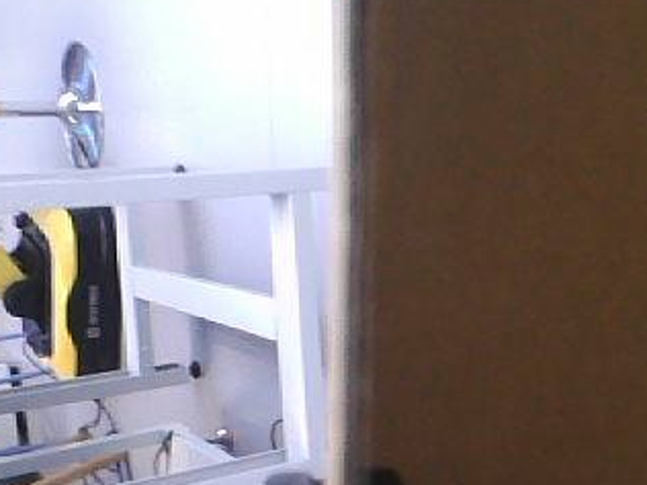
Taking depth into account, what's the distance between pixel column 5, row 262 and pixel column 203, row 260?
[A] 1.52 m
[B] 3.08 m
A
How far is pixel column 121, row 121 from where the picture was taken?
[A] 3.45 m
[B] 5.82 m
A
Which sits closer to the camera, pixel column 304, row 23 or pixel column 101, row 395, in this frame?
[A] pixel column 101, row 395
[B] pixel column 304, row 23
B
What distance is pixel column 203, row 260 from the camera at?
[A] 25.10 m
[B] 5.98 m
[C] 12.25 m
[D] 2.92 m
D
